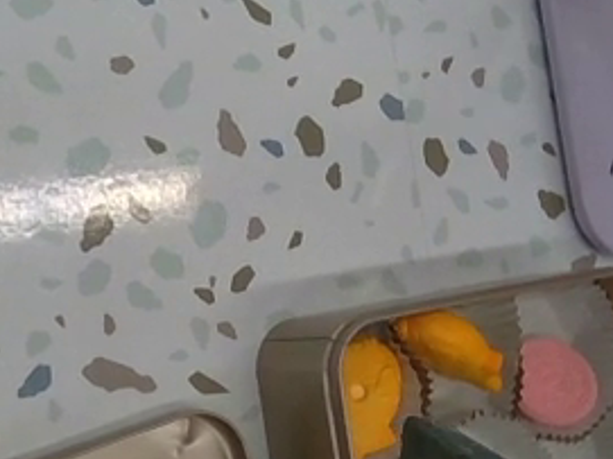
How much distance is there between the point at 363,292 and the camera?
0.41 m

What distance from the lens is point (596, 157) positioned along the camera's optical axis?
495mm

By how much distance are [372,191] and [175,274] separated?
0.11 metres

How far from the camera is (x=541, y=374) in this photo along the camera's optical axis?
435mm

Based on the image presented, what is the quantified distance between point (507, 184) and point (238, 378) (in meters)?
0.18

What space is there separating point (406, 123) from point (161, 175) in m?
0.13

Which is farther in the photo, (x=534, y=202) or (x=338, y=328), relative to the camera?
(x=534, y=202)

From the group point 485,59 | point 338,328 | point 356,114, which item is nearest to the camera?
point 338,328

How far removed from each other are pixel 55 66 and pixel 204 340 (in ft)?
0.41

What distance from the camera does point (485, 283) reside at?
1.325 feet

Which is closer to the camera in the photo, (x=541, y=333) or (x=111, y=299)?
(x=111, y=299)

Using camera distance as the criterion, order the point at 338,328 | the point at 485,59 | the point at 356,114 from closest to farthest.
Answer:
the point at 338,328, the point at 356,114, the point at 485,59

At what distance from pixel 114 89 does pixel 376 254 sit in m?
0.14

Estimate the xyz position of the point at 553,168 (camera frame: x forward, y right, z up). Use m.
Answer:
(0.482, 0.127, 0.031)

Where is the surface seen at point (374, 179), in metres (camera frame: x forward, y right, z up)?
(0.419, 0.030, 0.023)

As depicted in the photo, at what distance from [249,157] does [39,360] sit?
0.13 metres

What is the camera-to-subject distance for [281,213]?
390mm

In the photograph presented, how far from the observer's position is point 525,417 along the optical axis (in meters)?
0.42

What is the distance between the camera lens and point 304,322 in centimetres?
36.9

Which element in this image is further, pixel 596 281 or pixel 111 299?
pixel 596 281

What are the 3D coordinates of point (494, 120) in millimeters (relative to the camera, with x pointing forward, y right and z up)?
(464, 93, 54)

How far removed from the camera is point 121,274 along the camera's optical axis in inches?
13.63

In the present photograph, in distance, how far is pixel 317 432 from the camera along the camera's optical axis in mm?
337
